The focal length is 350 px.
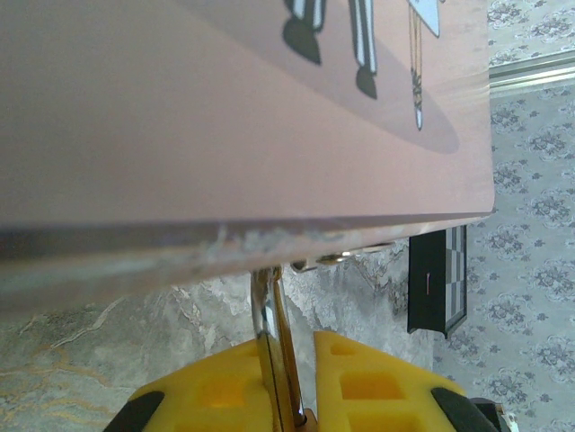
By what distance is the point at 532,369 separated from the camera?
531 mm

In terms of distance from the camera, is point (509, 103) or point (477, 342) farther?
point (509, 103)

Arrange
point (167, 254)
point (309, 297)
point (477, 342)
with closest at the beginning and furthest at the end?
point (167, 254)
point (309, 297)
point (477, 342)

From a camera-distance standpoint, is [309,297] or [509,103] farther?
[509,103]

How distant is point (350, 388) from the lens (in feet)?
0.227

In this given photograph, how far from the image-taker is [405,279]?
399 millimetres

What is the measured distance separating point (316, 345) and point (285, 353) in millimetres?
15

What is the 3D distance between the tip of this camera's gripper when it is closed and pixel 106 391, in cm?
6.3

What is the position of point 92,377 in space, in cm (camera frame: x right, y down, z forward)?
(-5.9, 4.8, 10.4)

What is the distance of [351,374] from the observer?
7.0cm

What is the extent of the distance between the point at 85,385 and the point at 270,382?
0.233ft

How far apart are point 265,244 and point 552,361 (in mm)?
643

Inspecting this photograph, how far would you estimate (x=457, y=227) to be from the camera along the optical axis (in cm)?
46.8

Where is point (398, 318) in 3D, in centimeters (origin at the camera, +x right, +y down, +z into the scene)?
(11.3, 10.8, 37.3)

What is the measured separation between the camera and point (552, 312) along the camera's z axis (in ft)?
1.755

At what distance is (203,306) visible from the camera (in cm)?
14.1

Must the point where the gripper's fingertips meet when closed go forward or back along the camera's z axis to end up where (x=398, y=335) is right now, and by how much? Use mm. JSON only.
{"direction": "forward", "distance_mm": 279}

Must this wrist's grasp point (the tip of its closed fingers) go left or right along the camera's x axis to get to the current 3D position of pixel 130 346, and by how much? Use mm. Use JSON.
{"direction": "left", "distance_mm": 54}

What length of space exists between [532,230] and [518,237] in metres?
0.022

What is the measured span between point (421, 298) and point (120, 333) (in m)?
0.354

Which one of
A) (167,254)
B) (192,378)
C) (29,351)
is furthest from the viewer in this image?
(29,351)

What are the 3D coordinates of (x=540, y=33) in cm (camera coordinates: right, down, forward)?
(39.7, -29.1, 55.6)

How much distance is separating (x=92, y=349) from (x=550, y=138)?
720 mm

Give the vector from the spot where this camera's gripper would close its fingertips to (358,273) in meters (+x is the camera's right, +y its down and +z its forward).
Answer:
(0.051, 0.010, 0.186)

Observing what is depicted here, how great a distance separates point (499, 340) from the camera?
1.849 feet

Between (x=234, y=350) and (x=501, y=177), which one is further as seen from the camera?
(x=501, y=177)

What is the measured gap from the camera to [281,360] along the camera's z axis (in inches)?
2.62
